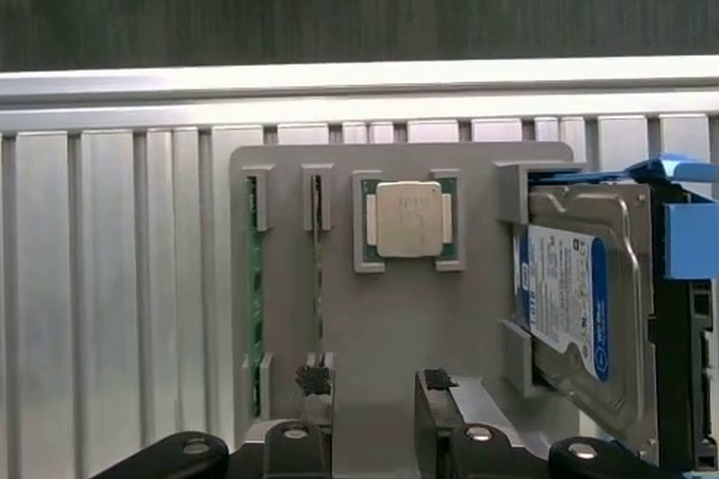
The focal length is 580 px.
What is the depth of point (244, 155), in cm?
34.5
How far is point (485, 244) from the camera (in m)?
0.346
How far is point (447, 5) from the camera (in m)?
1.223
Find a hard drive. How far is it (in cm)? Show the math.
Position in the image: (586, 263)
Edges: (582, 184), (588, 413)
Size in the image = √((588 - 582)² + (413 - 184)²) = 229 px
Actual size ≈ 9.9 cm
Depth = focal length · actual size / size in the image = 580 · 9.9 / 229 = 25.1 cm
